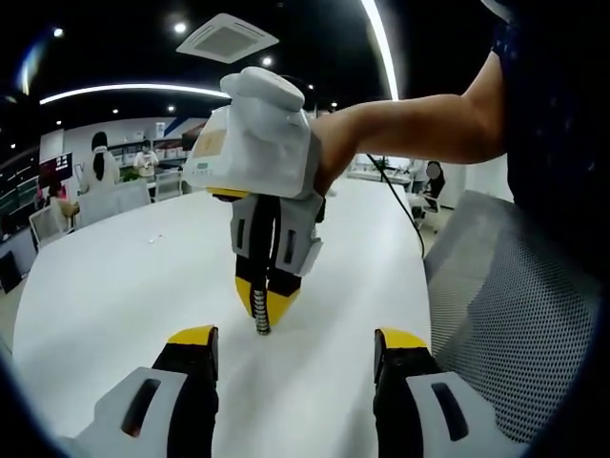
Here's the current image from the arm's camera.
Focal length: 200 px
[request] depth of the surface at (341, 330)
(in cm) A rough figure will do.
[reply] roughly 20 centimeters
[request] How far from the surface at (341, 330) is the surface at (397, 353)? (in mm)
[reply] roughly 128 millimeters
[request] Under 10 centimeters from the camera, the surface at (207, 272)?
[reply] no
